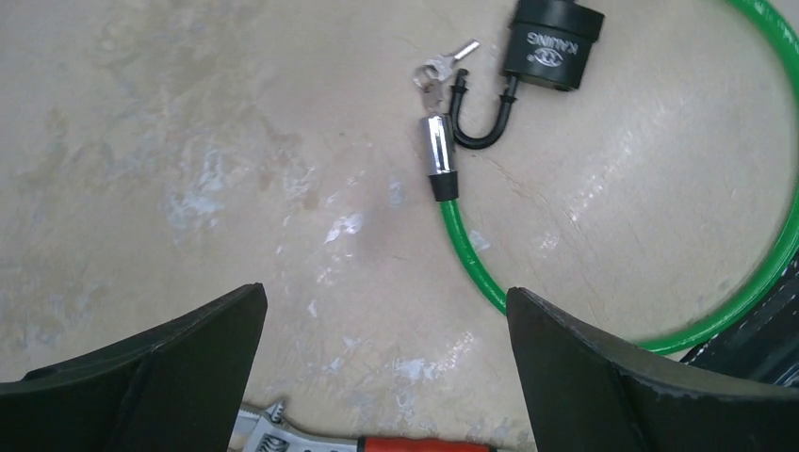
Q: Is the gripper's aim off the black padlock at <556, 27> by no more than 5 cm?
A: No.
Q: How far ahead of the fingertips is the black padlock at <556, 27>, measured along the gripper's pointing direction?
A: 18.1 cm.
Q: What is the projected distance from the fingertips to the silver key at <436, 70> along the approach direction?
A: 19.1 cm.
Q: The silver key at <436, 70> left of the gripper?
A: No.
